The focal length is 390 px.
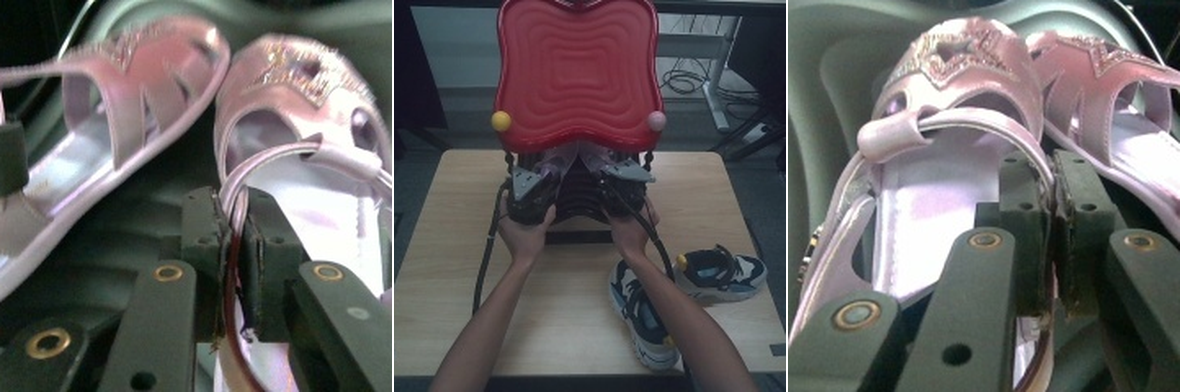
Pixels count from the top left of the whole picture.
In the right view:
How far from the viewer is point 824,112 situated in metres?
0.182

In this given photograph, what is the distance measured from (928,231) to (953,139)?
32mm

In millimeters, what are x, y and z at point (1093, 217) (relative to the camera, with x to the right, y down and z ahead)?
(24, 5, 82)

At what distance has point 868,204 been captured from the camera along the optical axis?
0.120m

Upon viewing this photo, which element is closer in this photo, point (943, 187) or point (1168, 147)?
point (943, 187)

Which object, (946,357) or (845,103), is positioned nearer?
(946,357)

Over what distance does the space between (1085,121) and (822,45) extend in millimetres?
139

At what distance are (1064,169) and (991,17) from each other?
184 millimetres

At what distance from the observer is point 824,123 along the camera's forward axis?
17.9 centimetres

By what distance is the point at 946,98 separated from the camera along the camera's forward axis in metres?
0.127

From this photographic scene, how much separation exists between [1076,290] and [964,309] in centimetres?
3.4

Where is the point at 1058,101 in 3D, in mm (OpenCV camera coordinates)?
(38, -48, 191)

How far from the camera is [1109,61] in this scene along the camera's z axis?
0.577ft

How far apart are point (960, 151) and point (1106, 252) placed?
0.215 ft

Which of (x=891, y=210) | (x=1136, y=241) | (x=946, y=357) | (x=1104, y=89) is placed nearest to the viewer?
(x=946, y=357)

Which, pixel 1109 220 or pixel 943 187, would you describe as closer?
pixel 1109 220

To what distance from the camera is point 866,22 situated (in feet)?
0.712

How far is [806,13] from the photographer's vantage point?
20.9 cm

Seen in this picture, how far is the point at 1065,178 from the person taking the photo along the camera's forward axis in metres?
0.098

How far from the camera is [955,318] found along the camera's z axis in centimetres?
5.9

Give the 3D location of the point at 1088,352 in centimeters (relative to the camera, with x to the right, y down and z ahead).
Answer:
(4.0, 5.9, 14.4)

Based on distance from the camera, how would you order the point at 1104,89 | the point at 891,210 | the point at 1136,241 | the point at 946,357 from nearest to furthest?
the point at 946,357, the point at 1136,241, the point at 891,210, the point at 1104,89

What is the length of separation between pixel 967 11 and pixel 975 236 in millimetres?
207
